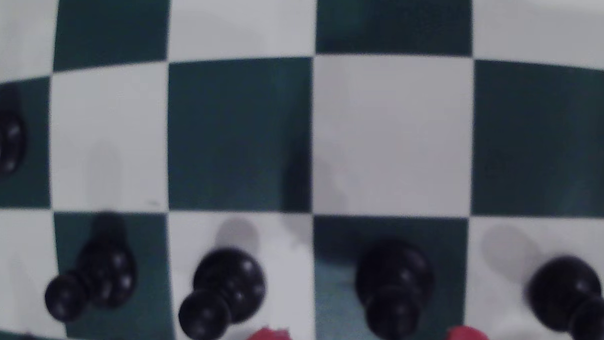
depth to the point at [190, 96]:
0.146 m
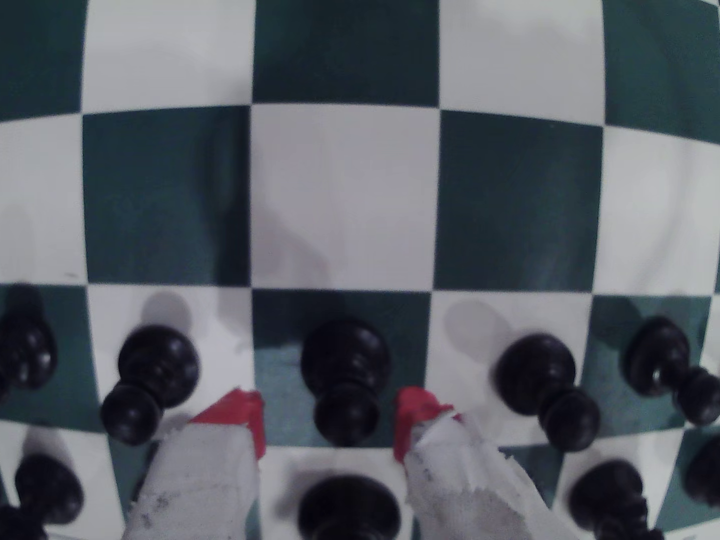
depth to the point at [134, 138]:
0.114 m
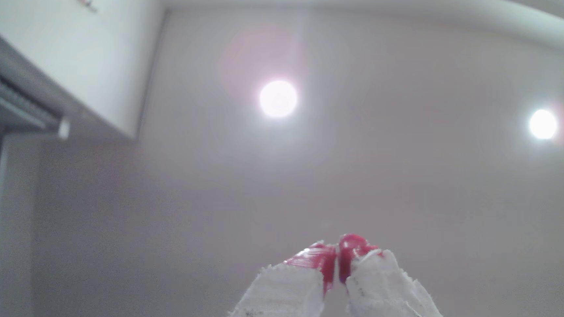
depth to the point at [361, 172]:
1.162 m
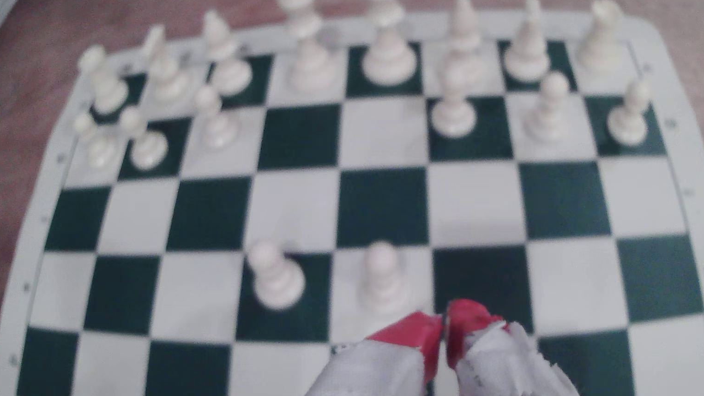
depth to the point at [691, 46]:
0.241 m
